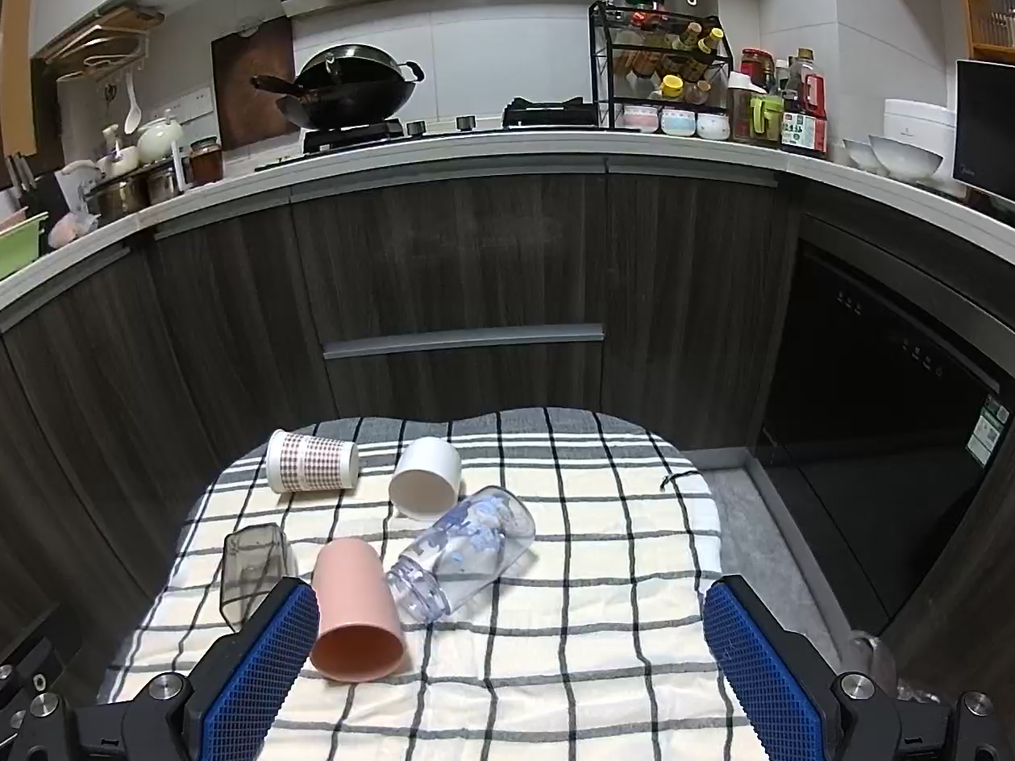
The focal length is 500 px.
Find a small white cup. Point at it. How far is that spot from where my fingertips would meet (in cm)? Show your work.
Where the fingertips would meet: at (515, 580), depth ≈ 12.9 cm
Small white cup: at (429, 473), depth ≈ 46.1 cm
Ahead = object depth - fingertip depth = 46.1 - 12.9 = 33.2 cm
Right of the fingertips ≈ -7.8 cm
Down from the fingertips ≈ -0.8 cm
Total distance = sqrt(ahead^2 + right^2 + down^2) = sqrt(33.2^2 + (-7.8)^2 + (-0.8)^2) = 34.1 cm
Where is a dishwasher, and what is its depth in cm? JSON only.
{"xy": [899, 382], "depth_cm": 58.9}
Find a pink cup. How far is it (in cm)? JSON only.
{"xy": [362, 641], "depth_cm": 36.4}
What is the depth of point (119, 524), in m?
0.752
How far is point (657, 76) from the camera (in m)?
1.048
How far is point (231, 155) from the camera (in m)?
1.160
